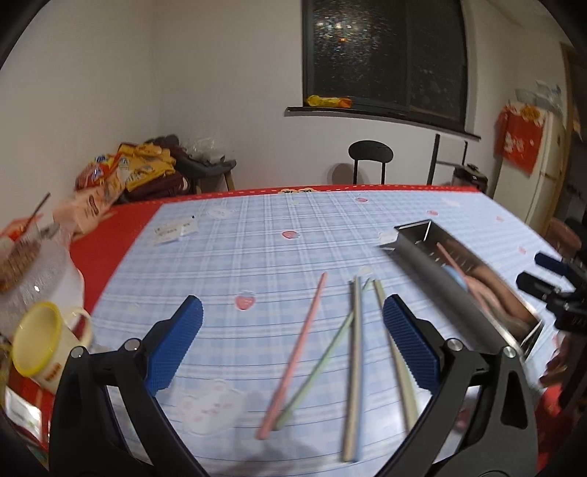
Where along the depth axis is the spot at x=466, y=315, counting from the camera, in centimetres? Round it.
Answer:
Its depth is about 21 cm.
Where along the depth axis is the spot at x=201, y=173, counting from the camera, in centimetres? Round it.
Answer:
Its depth is about 89 cm.
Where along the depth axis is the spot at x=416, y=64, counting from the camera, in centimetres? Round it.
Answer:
Its depth is about 106 cm.
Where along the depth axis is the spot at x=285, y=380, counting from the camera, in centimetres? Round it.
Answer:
Its depth is about 18 cm.
